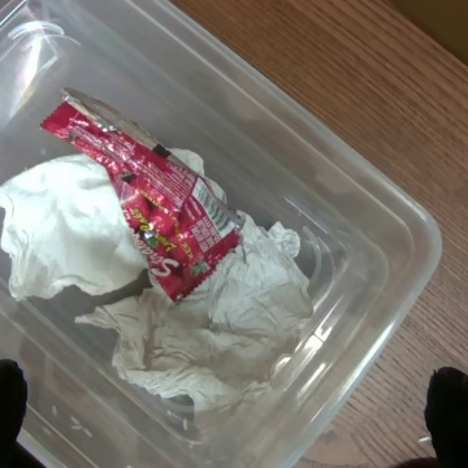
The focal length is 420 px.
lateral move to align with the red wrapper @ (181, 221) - left by 0.027 meters
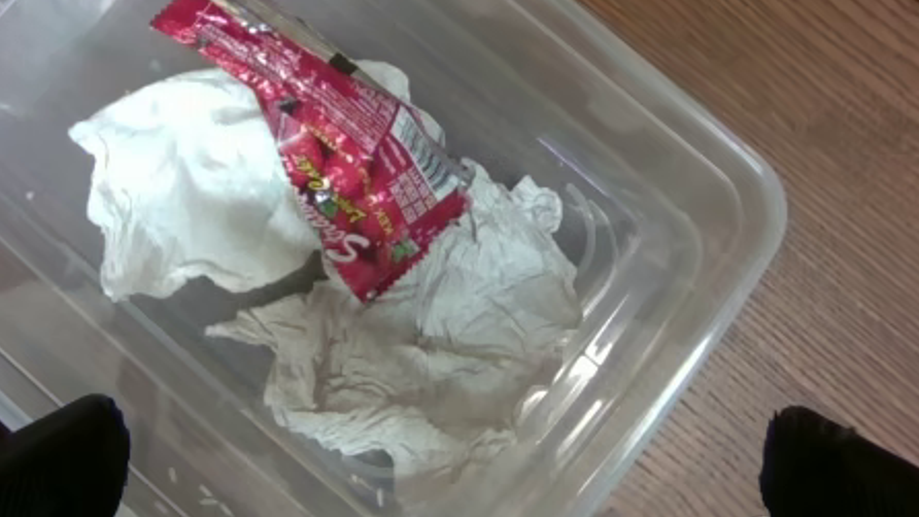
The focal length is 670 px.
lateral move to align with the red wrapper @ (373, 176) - left by 0.027 meters
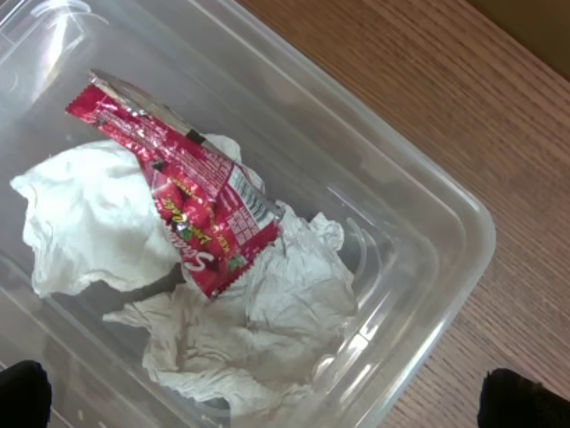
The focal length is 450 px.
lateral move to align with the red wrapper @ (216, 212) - left by 0.027 meters
